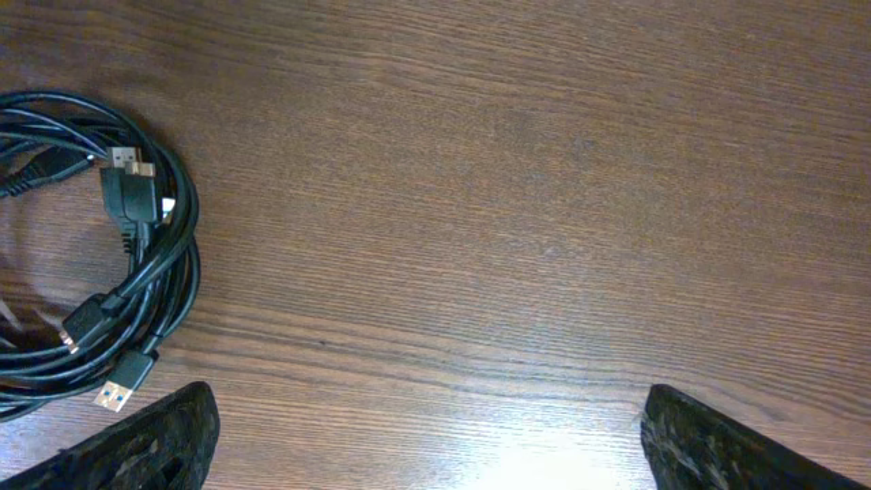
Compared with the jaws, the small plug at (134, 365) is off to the left.
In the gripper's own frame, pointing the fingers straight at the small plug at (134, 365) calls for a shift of 0.15 m to the left and 0.08 m down.
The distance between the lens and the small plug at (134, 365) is 0.22 m.
